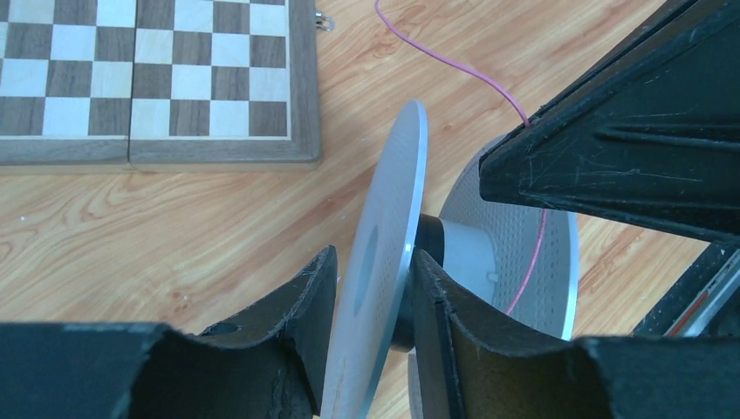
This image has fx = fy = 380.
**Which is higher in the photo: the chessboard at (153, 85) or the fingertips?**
The chessboard at (153, 85).

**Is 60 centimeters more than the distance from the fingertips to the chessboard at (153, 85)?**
Yes.

